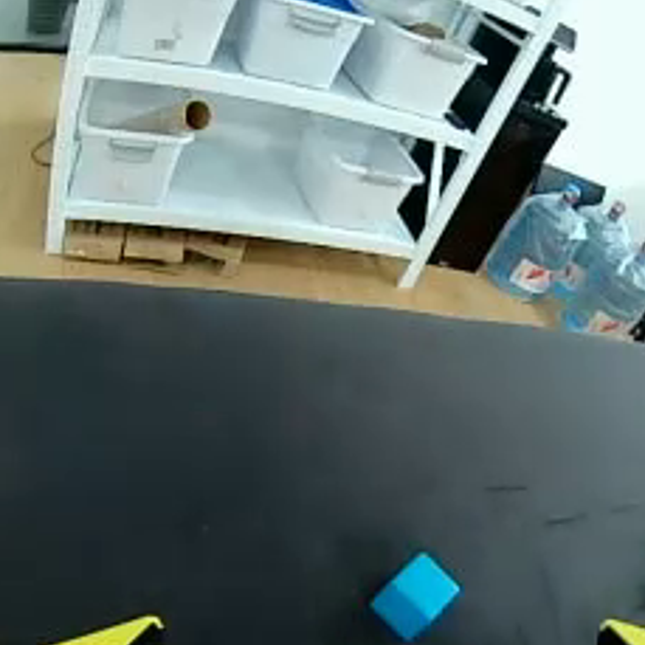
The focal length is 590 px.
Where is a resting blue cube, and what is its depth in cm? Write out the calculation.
Location: (423, 590)
Edge pixels: (388, 625), (444, 569)
Size in pixels = √((444 - 388)² + (625 - 569)²) = 79 px
True size ≈ 4.2 cm
Distance from the camera = focal length · true size / size in pixels = 590 · 4.2 / 79 = 31.4 cm
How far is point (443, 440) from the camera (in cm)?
41.8
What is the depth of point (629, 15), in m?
1.707
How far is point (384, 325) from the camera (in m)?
0.482
